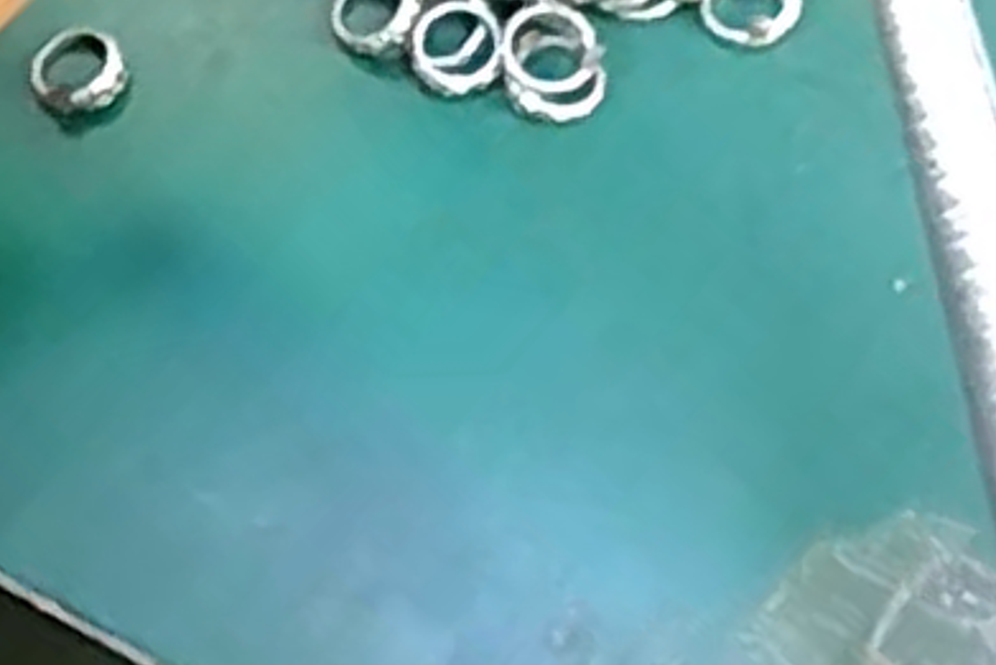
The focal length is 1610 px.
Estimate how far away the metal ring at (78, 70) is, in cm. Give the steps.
Endpoints: (27, 76), (130, 76)
True span ≈ 2.3 cm
Apparent span = 130 − 27 = 103 px
Depth = focal length × true span ÷ apparent span = 1610 × 2.3 ÷ 103 = 36.0 cm
